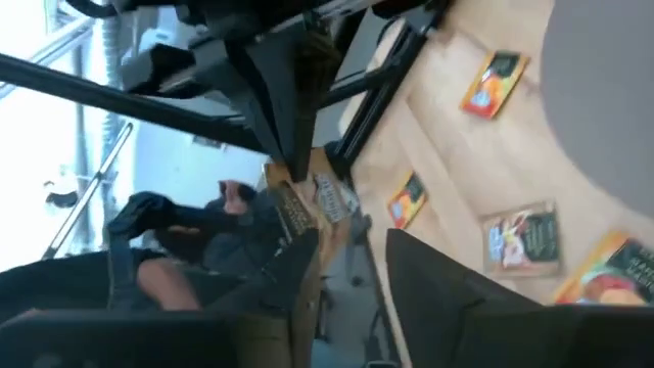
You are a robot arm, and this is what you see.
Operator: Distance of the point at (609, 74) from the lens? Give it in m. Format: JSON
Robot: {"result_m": 0.273}
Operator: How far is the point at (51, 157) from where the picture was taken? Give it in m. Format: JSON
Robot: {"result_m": 3.731}
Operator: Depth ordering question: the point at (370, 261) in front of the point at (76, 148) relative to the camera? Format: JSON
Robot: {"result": true}
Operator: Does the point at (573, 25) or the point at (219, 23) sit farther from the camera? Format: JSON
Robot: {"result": "point at (573, 25)"}
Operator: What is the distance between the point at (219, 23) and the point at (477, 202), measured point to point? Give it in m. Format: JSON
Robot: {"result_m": 0.320}
